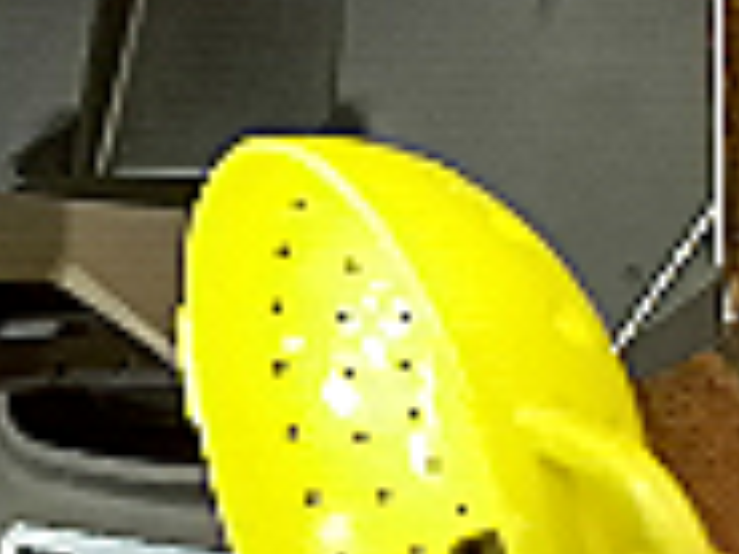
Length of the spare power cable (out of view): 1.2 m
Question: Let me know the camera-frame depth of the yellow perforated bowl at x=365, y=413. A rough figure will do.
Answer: 0.21 metres.

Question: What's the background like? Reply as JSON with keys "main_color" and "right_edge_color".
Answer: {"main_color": "grey", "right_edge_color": "brown"}

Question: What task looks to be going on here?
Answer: The task isn't clear from this single frame.

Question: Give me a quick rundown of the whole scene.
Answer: A bright yellow object with rows of small dark holes fills the middle of a blurry, low-res view. Behind it are grey panels and dark, grey and beige shapes, with a brown patch at the right edge.

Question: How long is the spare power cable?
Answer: The spare power cable is 1.2 m long.

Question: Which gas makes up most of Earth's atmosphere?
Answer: Nitrogen

